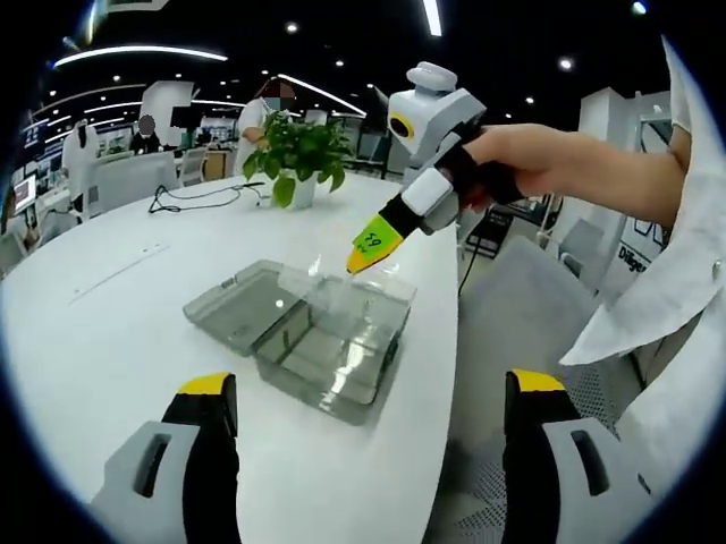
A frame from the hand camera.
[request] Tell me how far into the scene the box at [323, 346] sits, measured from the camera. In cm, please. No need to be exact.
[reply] 27 cm
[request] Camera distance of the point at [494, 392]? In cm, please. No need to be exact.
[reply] 21 cm
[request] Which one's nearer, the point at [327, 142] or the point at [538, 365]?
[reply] the point at [538, 365]
